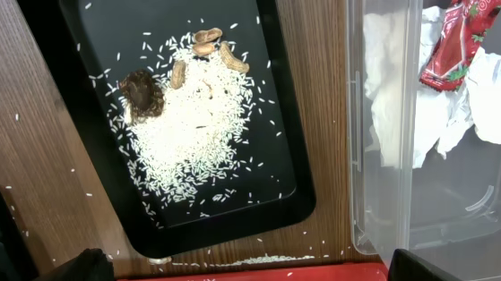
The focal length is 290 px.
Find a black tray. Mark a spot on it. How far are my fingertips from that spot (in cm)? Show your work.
Where the fingertips would meet: pixel (247, 264), depth ≈ 9.5 cm
Black tray: pixel (105, 27), depth ≈ 25.7 cm
Ahead = object depth - fingertip depth = 25.7 - 9.5 = 16.2 cm
Right of the fingertips ≈ -12.8 cm
Down from the fingertips ≈ -15.3 cm
Straight-line distance = √(ahead² + right² + down²) = √(16.2² + (-12.8)² + (-15.3)²) = 25.7 cm
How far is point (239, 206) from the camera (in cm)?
32.1
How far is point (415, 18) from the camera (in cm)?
18.2
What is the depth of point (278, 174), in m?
0.312
